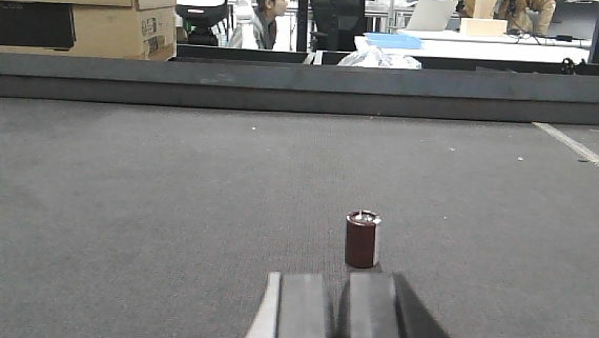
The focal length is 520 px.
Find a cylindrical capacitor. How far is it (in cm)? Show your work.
Position in the image: (363, 239)
Endpoints: (346, 238), (375, 239)
Span in pixels = sqrt((375 - 346)^2 + (239 - 238)^2) = 29 px
True span: about 2.5 cm
Distance = focal length * true span / span in pixels = 520 * 2.5 / 29 = 44.8 cm
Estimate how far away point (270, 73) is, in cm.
92.7
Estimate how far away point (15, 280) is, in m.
0.417
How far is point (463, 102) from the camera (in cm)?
93.6
